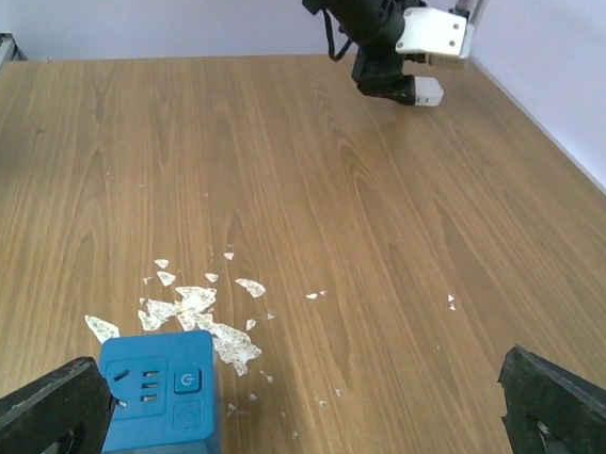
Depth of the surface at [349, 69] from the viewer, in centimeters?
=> Approx. 63.4 centimeters.
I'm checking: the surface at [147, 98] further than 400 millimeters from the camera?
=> Yes.
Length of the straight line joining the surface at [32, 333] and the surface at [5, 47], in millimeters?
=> Approx. 482 millimeters.
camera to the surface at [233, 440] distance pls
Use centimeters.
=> Approx. 27.3 centimeters.
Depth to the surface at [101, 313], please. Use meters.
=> Approx. 0.325 meters.
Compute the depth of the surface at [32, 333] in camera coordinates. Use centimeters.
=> Approx. 30.9 centimeters.
